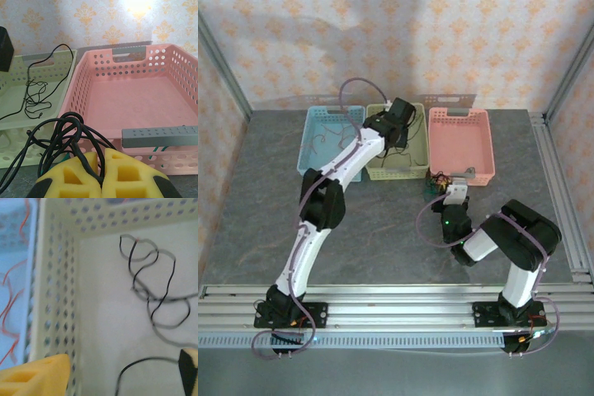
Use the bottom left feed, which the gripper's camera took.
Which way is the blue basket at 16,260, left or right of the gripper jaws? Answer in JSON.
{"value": "left"}
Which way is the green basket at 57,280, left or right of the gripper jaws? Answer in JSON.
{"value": "left"}
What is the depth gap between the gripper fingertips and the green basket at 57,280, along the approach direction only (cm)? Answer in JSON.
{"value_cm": 9.5}
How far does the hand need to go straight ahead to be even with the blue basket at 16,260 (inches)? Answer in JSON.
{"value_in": 7.0}
